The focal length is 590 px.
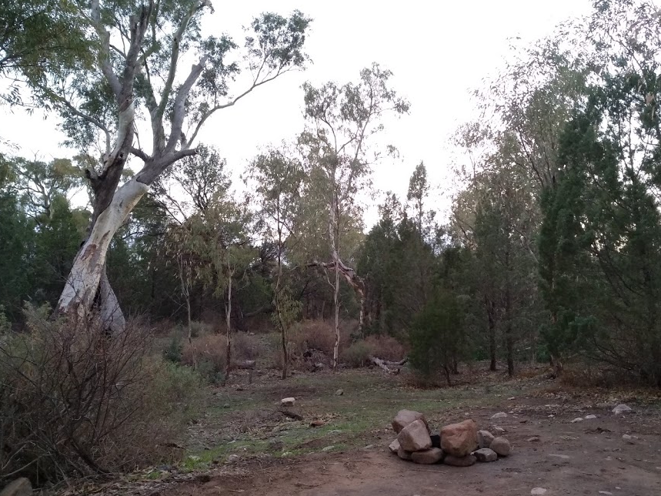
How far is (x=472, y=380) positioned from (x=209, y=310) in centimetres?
2057

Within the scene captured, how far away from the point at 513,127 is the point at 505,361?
781 cm

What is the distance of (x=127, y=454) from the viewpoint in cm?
639

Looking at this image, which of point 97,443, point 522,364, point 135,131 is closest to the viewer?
point 97,443

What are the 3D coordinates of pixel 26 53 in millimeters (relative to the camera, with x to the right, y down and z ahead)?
(-4358, -2791, 8617)

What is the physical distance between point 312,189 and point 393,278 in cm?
471

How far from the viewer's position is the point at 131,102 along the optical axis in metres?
16.4

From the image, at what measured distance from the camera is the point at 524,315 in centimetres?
1731

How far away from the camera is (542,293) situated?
44.4 feet

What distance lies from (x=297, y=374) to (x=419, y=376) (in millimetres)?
5763

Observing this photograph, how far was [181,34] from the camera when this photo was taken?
17.8m

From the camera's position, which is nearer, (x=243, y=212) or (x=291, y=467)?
(x=291, y=467)

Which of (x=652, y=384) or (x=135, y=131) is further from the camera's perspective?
(x=135, y=131)

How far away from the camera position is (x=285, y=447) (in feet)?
26.6

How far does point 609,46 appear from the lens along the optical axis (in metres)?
12.8

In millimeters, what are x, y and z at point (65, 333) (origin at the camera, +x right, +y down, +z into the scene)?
(-2710, 876, 6167)

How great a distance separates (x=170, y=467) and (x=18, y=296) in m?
24.7

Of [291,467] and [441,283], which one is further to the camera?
[441,283]

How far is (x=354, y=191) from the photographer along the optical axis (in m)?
25.3

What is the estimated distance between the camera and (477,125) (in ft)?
70.2

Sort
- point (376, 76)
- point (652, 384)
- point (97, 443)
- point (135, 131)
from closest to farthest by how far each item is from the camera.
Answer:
1. point (97, 443)
2. point (652, 384)
3. point (135, 131)
4. point (376, 76)

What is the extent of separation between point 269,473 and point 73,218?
3164 centimetres

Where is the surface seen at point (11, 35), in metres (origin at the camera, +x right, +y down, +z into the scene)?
(-4.52, -3.02, 8.51)
